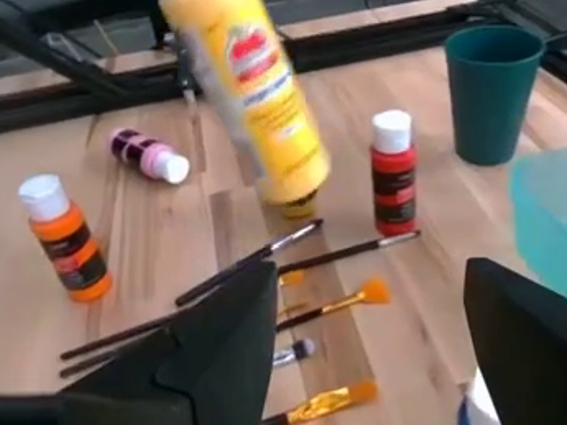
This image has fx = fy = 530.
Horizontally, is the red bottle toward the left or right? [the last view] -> right
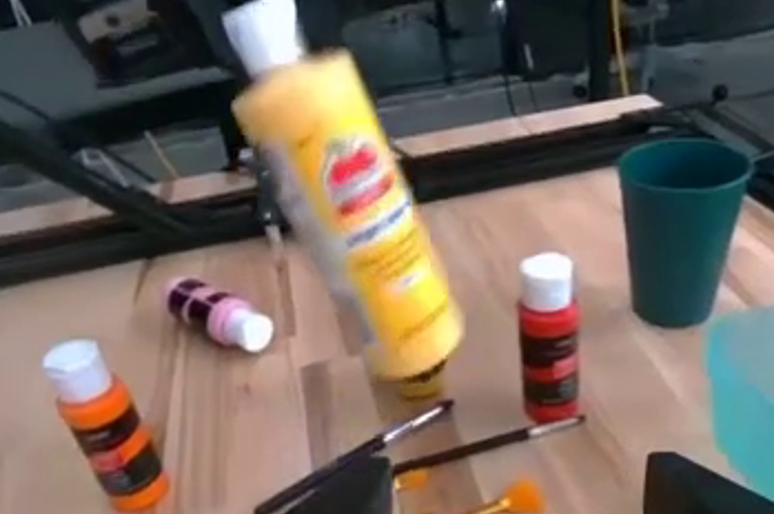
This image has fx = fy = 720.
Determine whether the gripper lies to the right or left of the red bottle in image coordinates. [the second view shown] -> left
